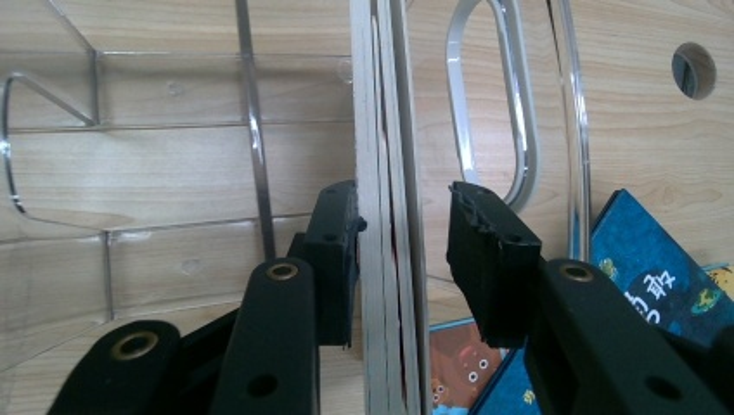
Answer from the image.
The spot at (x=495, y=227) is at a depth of 8.3 cm.
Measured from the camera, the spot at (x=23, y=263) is 18.7 cm away.
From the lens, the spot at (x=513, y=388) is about 21.8 cm away.
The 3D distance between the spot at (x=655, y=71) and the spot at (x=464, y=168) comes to 27.3 cm.
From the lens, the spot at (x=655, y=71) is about 30.5 cm away.
